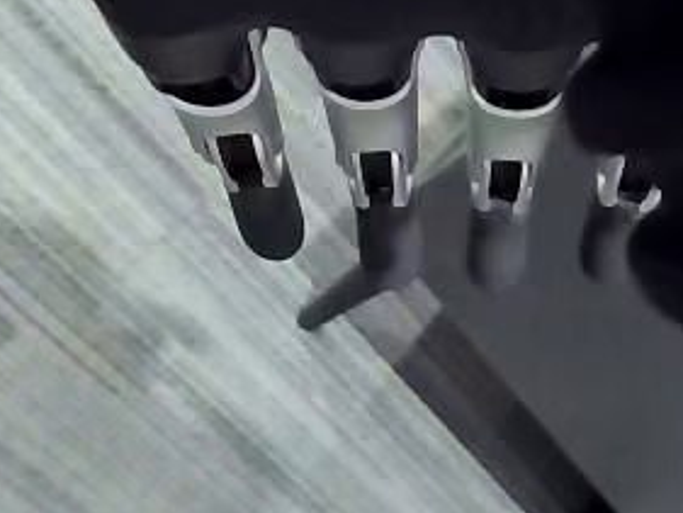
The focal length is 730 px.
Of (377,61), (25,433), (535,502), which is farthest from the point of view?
(535,502)

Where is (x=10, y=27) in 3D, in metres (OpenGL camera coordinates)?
(-0.239, 0.165, -0.676)

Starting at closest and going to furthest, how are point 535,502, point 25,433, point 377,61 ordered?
point 377,61 < point 25,433 < point 535,502

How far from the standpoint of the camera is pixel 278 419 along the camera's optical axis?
706mm

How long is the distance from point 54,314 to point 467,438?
0.41 m

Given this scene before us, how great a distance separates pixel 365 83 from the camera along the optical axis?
0.458 feet

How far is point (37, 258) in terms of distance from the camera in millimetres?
648

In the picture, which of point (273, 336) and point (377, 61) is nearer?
point (377, 61)

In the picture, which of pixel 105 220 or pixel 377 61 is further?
pixel 105 220

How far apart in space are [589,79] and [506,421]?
0.77 m

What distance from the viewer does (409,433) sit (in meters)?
0.76

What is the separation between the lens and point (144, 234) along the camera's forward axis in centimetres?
67.8

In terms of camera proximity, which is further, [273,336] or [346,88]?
[273,336]

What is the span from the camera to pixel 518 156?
0.494 ft

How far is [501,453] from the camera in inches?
31.52

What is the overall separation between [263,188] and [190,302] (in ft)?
1.74

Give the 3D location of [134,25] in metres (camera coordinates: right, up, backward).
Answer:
(-0.024, 0.027, -0.105)

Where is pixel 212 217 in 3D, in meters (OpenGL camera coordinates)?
(-0.107, 0.030, -0.709)

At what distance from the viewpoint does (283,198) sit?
0.574ft

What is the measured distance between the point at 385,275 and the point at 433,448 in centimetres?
61.2

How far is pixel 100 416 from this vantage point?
2.093 feet

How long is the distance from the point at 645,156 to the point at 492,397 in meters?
0.76

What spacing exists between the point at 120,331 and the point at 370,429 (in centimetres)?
24.1
